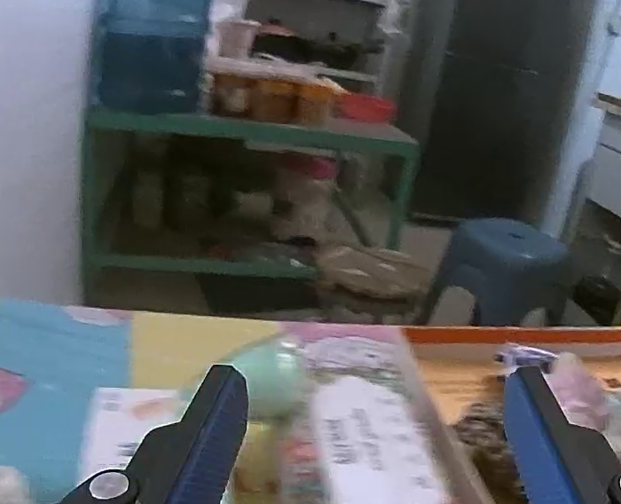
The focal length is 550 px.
Query: Of the spot at (382, 40) and the floral tissue box at (373, 479), which has the smaller depth?
Result: Looks like the floral tissue box at (373, 479).
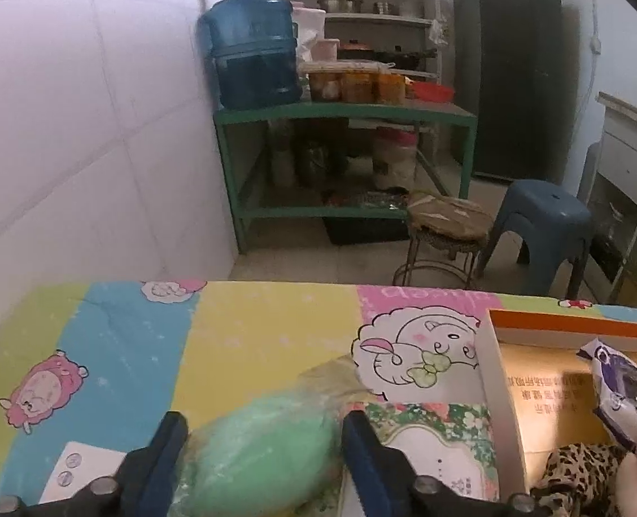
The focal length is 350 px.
Query: Of the open orange-rimmed box at (505, 384) and the floral box at (428, 457), which has the smaller depth?
Result: Looks like the floral box.
